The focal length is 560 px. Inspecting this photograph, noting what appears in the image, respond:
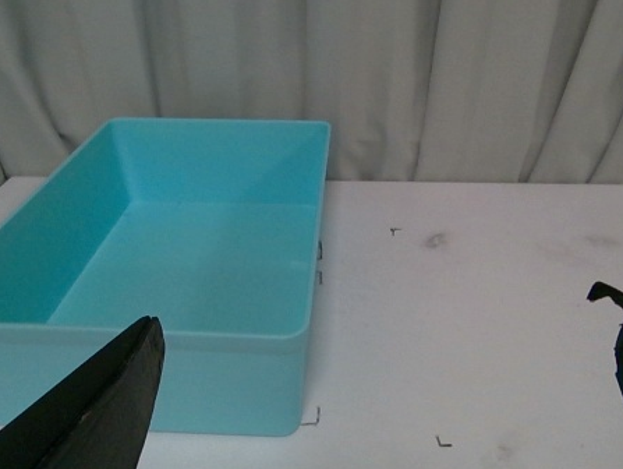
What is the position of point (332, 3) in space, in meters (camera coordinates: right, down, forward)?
(0.021, -0.227, 0.534)

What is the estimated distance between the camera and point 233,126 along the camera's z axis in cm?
58.1

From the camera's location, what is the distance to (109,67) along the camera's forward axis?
57.7 centimetres

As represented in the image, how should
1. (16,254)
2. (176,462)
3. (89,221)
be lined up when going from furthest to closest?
1. (89,221)
2. (16,254)
3. (176,462)

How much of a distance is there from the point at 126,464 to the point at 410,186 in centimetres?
62.3

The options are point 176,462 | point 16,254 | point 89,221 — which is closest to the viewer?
point 176,462

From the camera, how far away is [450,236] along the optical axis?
588 millimetres

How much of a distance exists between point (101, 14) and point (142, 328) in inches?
21.20

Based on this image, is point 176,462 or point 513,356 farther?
point 513,356

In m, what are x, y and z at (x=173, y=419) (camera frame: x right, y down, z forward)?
(-0.092, 0.123, 0.382)

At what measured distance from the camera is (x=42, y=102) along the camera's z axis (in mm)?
615

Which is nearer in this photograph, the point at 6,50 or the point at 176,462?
the point at 176,462

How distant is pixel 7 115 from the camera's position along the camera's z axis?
0.615 metres

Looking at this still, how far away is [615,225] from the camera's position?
61.0 centimetres

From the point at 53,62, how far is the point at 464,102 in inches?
17.40

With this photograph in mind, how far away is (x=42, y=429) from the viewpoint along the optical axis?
7.3 centimetres

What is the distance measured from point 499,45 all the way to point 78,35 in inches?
17.02

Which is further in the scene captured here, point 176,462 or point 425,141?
point 425,141

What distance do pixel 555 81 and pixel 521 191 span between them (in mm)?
146

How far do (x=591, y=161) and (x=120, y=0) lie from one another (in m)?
0.539

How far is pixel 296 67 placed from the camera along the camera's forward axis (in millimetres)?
575

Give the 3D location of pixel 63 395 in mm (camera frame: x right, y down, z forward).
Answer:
(-34, 22, 79)

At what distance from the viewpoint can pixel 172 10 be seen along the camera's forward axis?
1.823 feet
